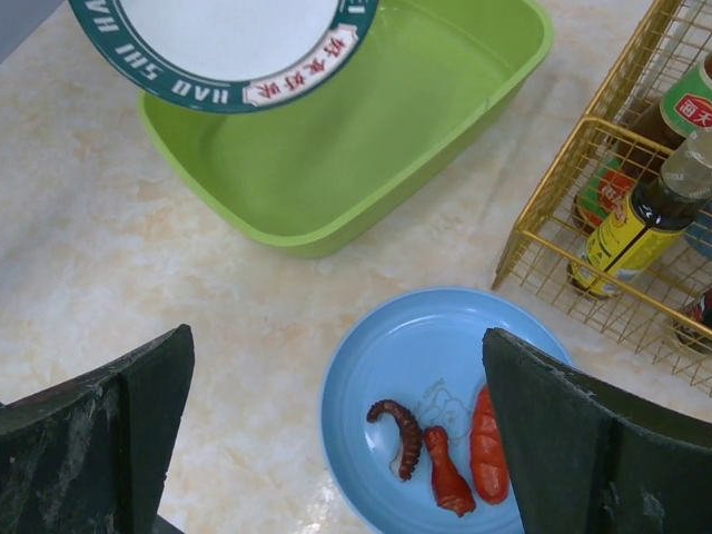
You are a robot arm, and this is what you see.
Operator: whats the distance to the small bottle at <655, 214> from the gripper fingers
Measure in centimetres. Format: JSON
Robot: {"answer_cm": 22.5}
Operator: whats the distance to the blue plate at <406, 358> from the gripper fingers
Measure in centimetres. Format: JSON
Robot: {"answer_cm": 26.2}
